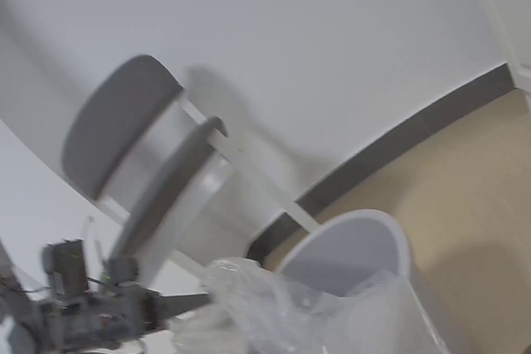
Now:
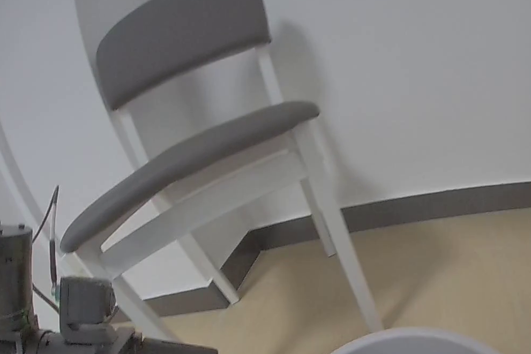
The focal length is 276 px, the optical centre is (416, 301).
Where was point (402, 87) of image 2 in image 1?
[304, 67]
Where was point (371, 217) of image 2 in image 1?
[337, 186]
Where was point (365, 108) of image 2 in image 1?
[284, 100]
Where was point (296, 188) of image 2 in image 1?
[260, 191]
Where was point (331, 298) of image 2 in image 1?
hidden
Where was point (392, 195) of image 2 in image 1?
[344, 158]
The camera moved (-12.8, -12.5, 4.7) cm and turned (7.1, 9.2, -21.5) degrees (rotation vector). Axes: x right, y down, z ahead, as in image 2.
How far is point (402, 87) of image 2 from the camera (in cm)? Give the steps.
Same point in image 1: (304, 67)
Lens distortion: too large to triangulate
Depth by eye ≈ 59.4 cm
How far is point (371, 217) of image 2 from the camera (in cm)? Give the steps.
Same point in image 1: (337, 186)
Lens distortion: too large to triangulate
Depth by eye ≈ 86.8 cm
